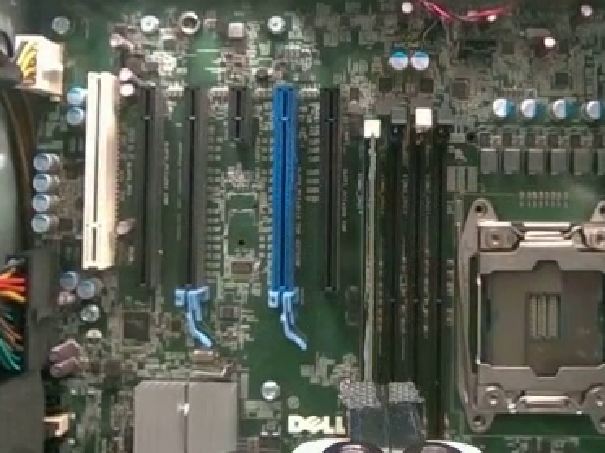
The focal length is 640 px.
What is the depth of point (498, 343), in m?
0.29
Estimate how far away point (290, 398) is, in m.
0.29
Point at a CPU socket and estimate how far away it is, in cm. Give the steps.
Location: (539, 349)
Edges: (543, 223), (543, 413)
Size in the image = 413 - 223 = 190 px
Real size ≈ 8.4 cm
Distance from the camera = focal length · real size / size in the image = 640 · 8.4 / 190 = 28.3 cm
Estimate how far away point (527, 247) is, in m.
0.28
